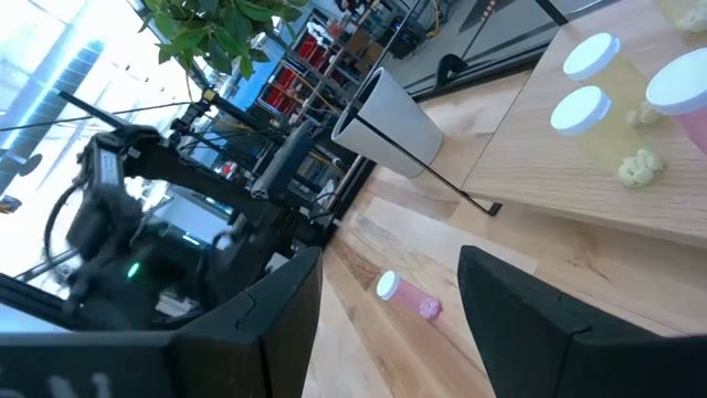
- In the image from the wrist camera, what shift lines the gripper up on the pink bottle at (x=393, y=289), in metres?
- 0.021 metres right and 0.136 metres down.
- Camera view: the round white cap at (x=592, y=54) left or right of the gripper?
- Right.
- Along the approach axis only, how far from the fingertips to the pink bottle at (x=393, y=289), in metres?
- 0.187 metres.
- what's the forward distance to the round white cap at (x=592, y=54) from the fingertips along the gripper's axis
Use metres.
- 0.111 metres.
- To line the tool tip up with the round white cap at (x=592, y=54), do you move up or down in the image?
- Up.
